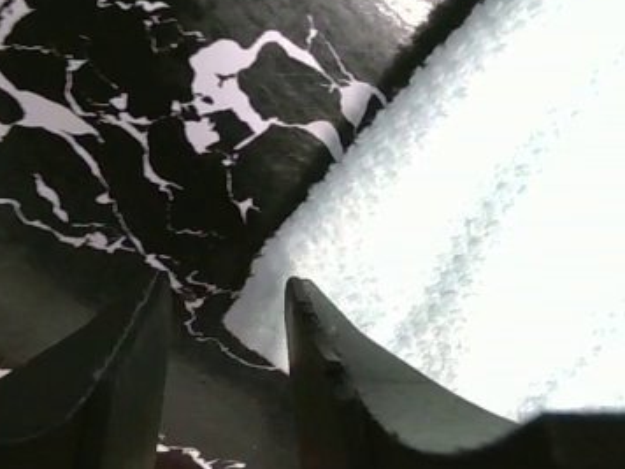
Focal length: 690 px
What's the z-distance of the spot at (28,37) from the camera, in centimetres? Its depth is about 12.8 cm.
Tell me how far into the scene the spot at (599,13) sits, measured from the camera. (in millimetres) Estimated at 145 mm.
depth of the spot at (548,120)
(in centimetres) Around 15.3 cm.
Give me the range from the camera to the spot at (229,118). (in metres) I'd estimate 0.144 m.
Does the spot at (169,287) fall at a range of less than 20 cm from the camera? Yes
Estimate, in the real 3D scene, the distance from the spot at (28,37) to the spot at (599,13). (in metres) It's about 0.116 m.
